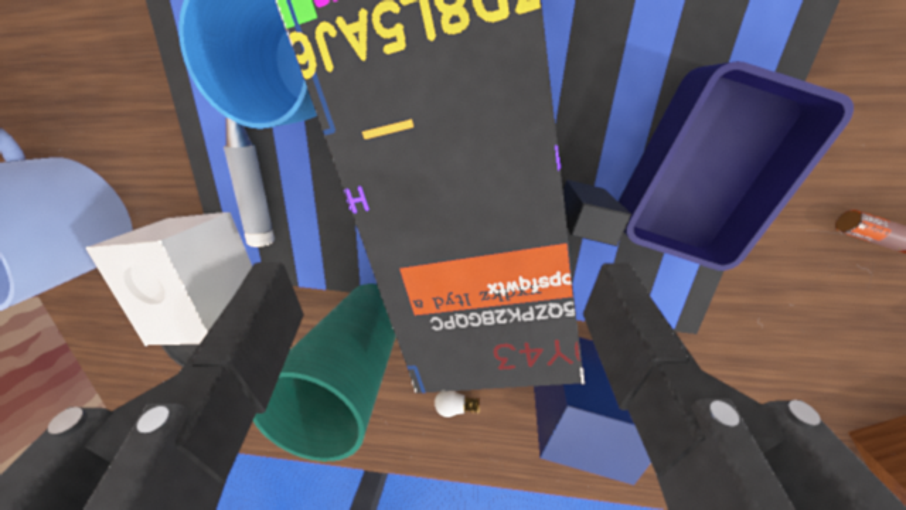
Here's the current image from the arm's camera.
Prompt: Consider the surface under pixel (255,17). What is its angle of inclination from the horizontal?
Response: 82°

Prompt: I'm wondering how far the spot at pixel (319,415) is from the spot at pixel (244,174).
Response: 6.7 inches

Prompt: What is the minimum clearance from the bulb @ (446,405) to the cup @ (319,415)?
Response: 2.8 inches

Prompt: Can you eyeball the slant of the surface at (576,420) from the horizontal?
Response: 0°

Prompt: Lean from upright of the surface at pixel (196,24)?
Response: 1°

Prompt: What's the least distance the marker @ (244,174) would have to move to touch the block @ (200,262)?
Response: 0.6 inches

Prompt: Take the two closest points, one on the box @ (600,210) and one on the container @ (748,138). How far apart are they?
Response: 0.4 inches

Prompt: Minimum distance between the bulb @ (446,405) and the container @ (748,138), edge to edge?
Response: 7.3 inches

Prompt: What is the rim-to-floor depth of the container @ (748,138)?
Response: 1.1 inches

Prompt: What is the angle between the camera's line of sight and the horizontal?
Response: 64°

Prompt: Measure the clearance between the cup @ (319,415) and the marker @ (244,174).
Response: 2.8 inches

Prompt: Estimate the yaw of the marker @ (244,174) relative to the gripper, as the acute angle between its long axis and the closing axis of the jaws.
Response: 89°

